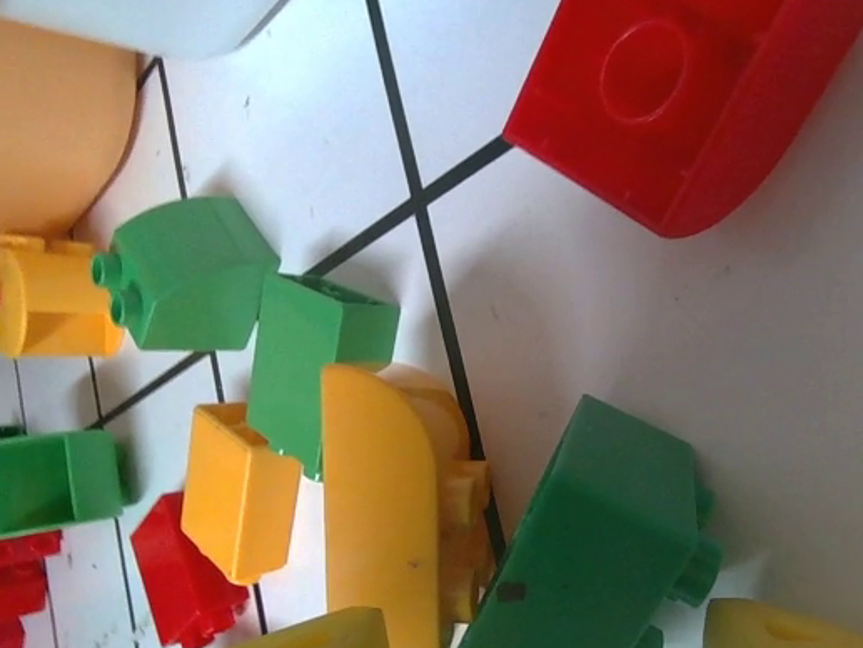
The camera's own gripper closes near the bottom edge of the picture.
pre-approach TCP alignment for the long green lego located at (608,543) ... right: 1 cm / up: 2 cm
side offset from the jaws to the red lego located at (197,605) ... left: 10 cm
end effector approach offset of the red lego located at (197,605) ... 7 cm
the yellow lego located at (241,488) left-right offset from the gripper axis ... left: 7 cm
approach-axis distance from fingertips to the yellow lego located at (241,488) ... 7 cm
